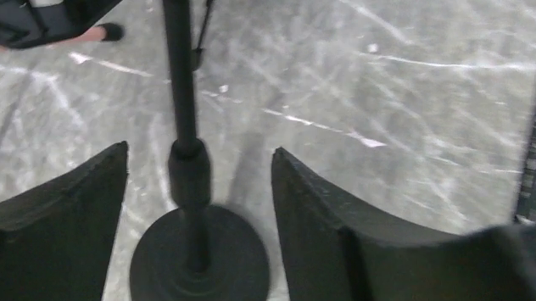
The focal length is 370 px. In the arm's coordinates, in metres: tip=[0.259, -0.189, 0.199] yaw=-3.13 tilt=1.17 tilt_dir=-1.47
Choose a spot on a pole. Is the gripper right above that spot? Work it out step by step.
Pole: at (177, 58)
Spot straight below the gripper: (250, 187)
Gap right in the picture ≈ -0.006 m
Gap up in the picture ≈ 0.035 m
Picture right, in the arm's axes = (cos(yaw), sin(yaw)) = (cos(-3.13), sin(-3.13)) = (-1.000, -0.012)
Picture up, in the arm's axes = (-sin(yaw), cos(yaw)) = (0.012, -1.000)
Move = gap right × picture right + gap up × picture up = -0.006 × (-1.000, -0.012) + 0.035 × (0.012, -1.000) = (0.006, -0.035) m
Goal = tip + move = (0.259, -0.189) + (0.006, -0.035) = (0.265, -0.224) m
Distance to move = √(0.006² + (-0.035)²) = 0.036 m
Lined up (within 0.02 m)? 0.036 ≥ 0.02, so no
